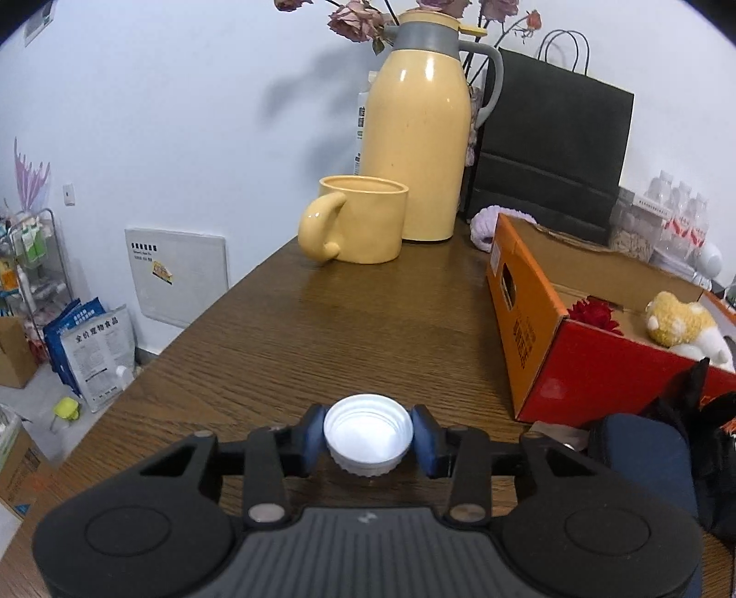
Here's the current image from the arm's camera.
The z-distance from the camera to the spot at pixel <119, 336> is 1.01 meters.
The distance between the lens and the spot at pixel <579, 389> is 0.16 meters.
The camera sees the spot at pixel <332, 446> at a depth of 0.13 meters.
Comparing how far the spot at pixel <638, 348> and the spot at pixel <232, 94> are from the camera, the nearer is the spot at pixel <638, 348>.
The segment joining the spot at pixel <618, 160> and the spot at pixel <579, 389> has a length of 0.51 meters.
The real-world distance between the spot at pixel <332, 446> and the spot at pixel <638, 348> is approximately 0.16 meters.
Measured from the camera, the spot at pixel <538, 114> is 0.42 meters away.
